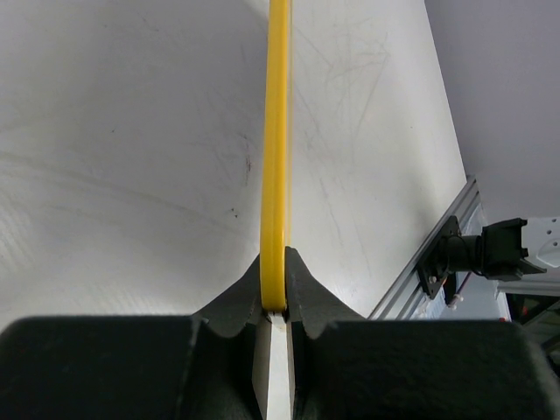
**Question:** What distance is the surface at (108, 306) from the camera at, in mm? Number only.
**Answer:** 223

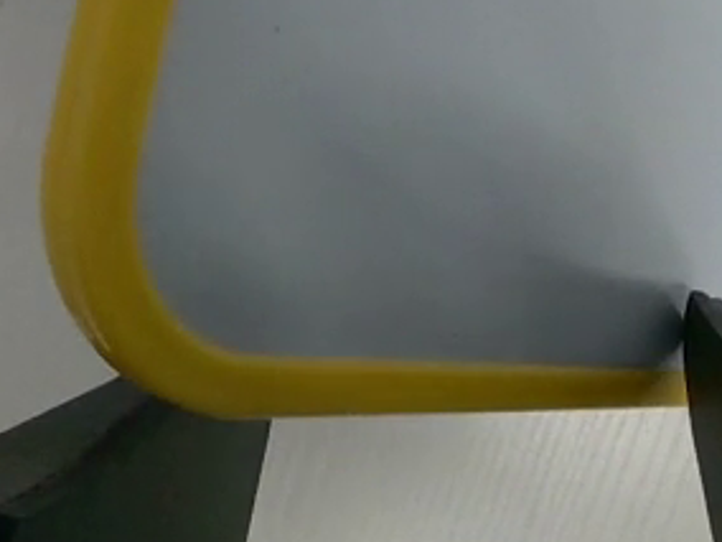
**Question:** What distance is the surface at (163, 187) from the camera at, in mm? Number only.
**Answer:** 93

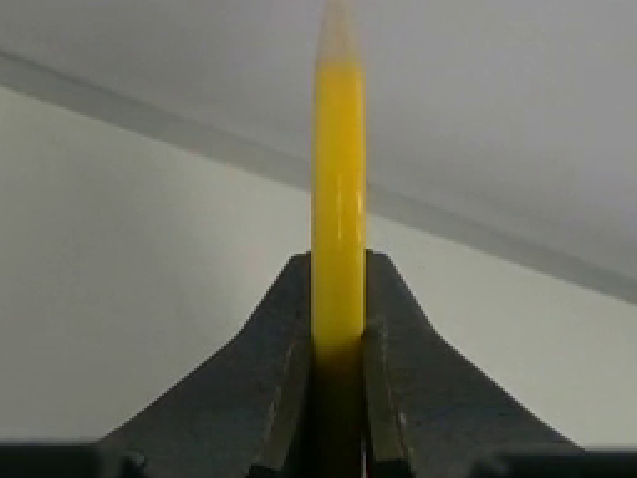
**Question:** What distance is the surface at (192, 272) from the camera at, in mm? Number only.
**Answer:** 501

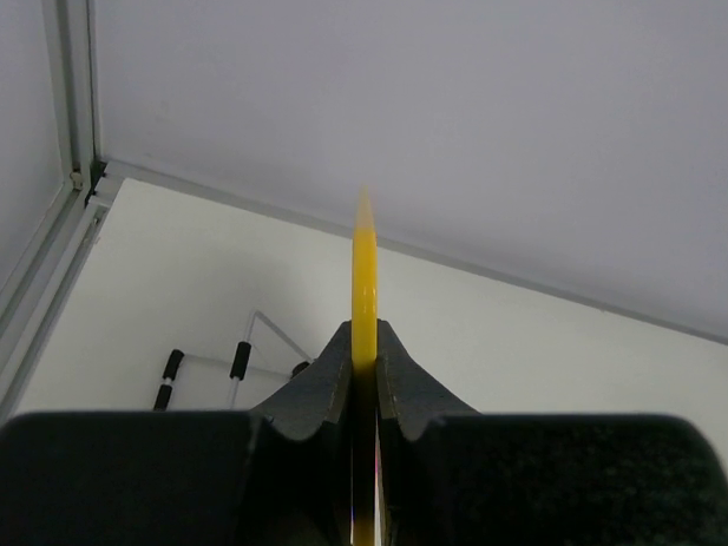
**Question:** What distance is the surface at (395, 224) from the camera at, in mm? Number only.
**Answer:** 608

